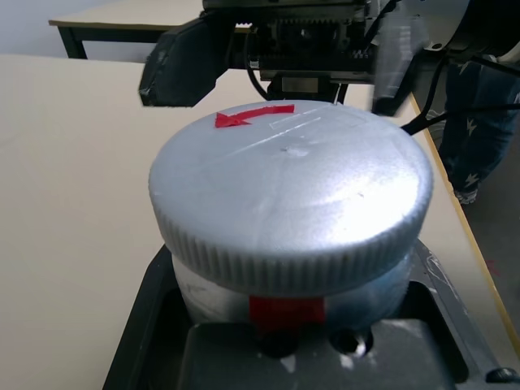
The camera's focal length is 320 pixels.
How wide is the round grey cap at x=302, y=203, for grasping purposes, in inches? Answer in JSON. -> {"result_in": 2.2}
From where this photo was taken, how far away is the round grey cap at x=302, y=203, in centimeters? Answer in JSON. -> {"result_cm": 6.1}
